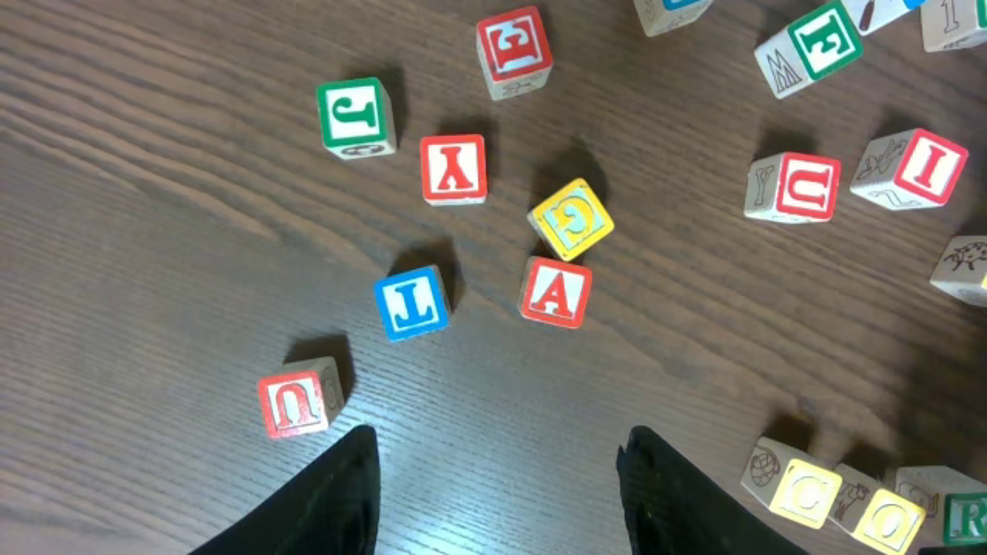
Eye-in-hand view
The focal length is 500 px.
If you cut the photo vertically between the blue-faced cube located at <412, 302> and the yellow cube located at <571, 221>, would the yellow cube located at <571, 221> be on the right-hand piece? Yes.
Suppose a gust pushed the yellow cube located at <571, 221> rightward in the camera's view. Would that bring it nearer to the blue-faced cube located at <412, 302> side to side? No.
